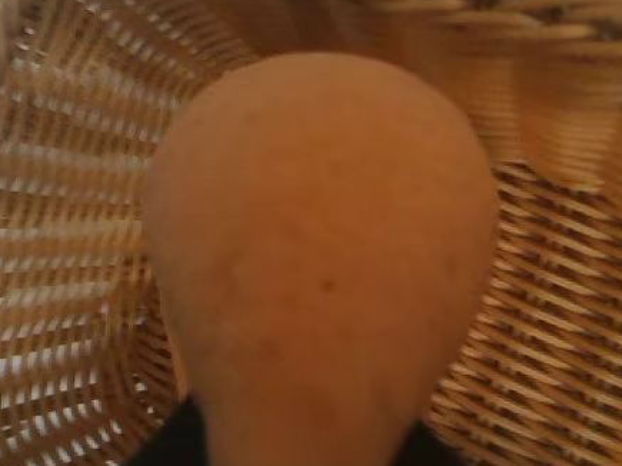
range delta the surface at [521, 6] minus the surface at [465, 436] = -74 mm.
